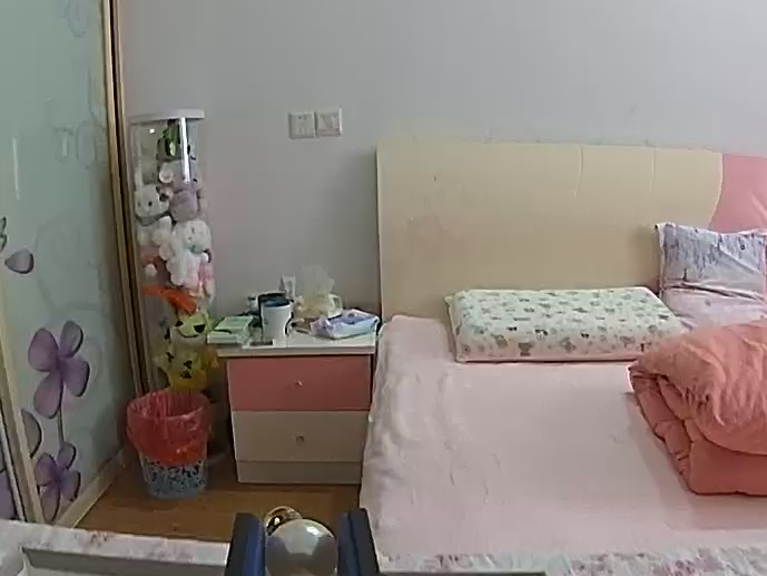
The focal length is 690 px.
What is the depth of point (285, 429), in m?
2.119
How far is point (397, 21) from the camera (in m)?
2.066
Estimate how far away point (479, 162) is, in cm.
209.7
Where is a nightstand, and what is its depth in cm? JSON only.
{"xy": [300, 403], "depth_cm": 208.7}
